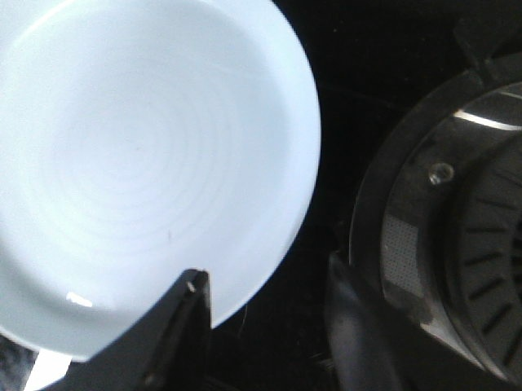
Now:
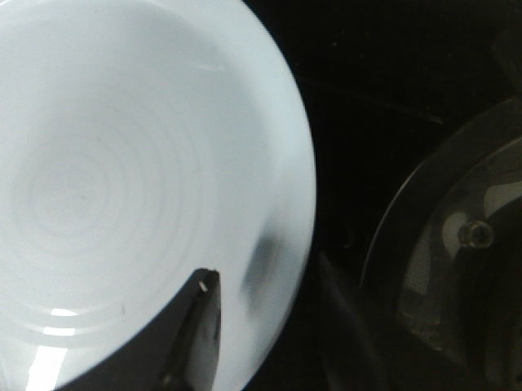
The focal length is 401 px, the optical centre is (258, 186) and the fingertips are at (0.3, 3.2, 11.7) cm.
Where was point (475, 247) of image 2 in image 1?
[439, 181]
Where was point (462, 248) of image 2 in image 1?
[430, 183]
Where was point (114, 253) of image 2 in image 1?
[162, 195]
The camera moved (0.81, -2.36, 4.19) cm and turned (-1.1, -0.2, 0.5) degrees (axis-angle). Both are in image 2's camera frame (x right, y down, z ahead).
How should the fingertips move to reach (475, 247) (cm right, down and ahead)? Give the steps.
Same point in image 1: (439, 181)
Lens distortion: small
Without the rotation = (439, 181) rotated by (1.1, 0.2, -0.5) degrees = (441, 172)
Parallax in y = 172 - 247 = -75 px
Pixels from centre = 172 - 186 = -14 px
Depth = (focal length * move down - pixels from centre * move ahead) / parallax = (401 * (-2.36) - (-14) * 4.19) / (-75) = (-946.36 - (-58.66)) / (-75) = -887.7 / (-75) = 11.8 cm
Right of the camera = (x - centre x) * depth / focal length = (475 - 258) * 11.8 / 401 = 6.4 cm
Down from the camera = (y - centre y) * depth / focal length = (247 - 186) * 11.8 / 401 = 1.8 cm
Offset = (right, down, depth) - fingertips = (6.4, 1.8, 11.8) - (0.3, 3.2, 11.7) = (6.1, -1.4, 0.1) cm
Between the fingers? no
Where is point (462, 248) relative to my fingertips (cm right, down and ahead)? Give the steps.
Same point in image 1: (430, 183)
Lens distortion: small
Without the rotation = (430, 183) rotated by (1.1, 0.2, -0.5) degrees = (432, 174)
Parallax in y = 174 - 248 = -74 px
Pixels from centre = 174 - 186 = -12 px
Depth = (focal length * move down - pixels from centre * move ahead) / parallax = (401 * (-2.36) - (-12) * 4.19) / (-74) = (-946.36 - (-50.28)) / (-74) = -896.08 / (-74) = 12.1 cm
Right of the camera = (x - centre x) * depth / focal length = (462 - 258) * 12.1 / 401 = 6.2 cm
Down from the camera = (y - centre y) * depth / focal length = (248 - 186) * 12.1 / 401 = 1.9 cm
Offset = (right, down, depth) - fingertips = (6.2, 1.9, 12.1) - (0.3, 3.2, 11.7) = (5.9, -1.3, 0.4) cm
Between the fingers? no
